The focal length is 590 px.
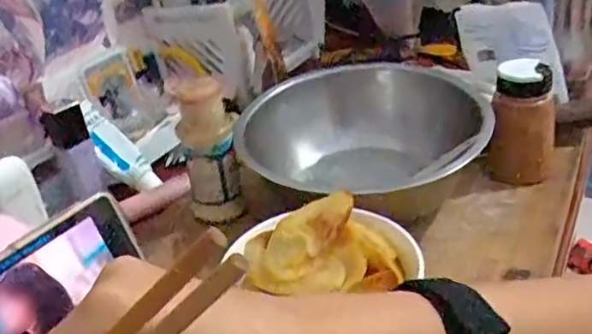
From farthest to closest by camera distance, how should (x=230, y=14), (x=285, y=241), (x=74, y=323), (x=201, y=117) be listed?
1. (x=230, y=14)
2. (x=201, y=117)
3. (x=285, y=241)
4. (x=74, y=323)

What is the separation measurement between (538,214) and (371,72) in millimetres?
206

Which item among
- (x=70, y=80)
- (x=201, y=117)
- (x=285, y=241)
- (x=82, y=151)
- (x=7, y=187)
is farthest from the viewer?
(x=70, y=80)

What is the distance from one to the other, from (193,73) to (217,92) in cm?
34.7

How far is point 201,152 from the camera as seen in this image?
50.1 cm

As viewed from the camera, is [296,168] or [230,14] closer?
[296,168]

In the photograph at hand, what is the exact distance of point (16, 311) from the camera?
39.3cm

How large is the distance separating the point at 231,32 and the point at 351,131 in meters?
0.27

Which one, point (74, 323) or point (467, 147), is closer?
point (74, 323)

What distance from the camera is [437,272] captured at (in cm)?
45.2

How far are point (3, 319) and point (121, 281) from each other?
226mm

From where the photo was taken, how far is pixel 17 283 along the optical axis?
15.61 inches

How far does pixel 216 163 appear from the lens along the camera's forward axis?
503mm

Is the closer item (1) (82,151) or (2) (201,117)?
(2) (201,117)

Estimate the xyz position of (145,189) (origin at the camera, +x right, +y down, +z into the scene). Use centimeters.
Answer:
(-16.0, 2.4, 62.9)

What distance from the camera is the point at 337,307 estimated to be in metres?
0.25

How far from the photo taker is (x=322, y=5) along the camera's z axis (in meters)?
1.02

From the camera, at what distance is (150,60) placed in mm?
788

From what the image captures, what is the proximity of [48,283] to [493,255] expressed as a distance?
328 millimetres

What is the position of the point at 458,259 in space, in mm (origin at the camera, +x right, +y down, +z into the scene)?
(125, 72, 457)

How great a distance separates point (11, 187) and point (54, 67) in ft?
0.66

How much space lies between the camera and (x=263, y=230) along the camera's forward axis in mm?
382

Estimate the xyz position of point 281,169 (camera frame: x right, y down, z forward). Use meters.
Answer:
(-0.015, 0.003, 0.575)
